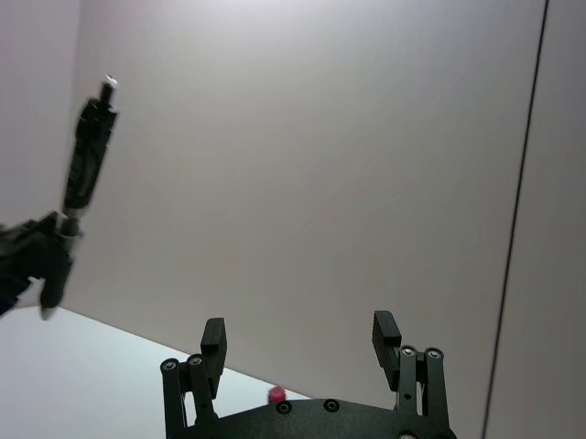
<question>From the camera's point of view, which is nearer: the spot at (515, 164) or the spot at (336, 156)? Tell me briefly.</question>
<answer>Closer: the spot at (515, 164)</answer>
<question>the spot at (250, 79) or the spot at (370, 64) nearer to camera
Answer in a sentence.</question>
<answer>I'd say the spot at (370, 64).</answer>
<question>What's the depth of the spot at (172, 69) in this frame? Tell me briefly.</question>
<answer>70.1cm or so.</answer>
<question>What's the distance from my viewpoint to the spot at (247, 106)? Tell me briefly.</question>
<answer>Maybe 63.6cm.</answer>
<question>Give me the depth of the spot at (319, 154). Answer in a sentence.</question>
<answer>The spot at (319, 154) sits about 58.3cm away.</answer>
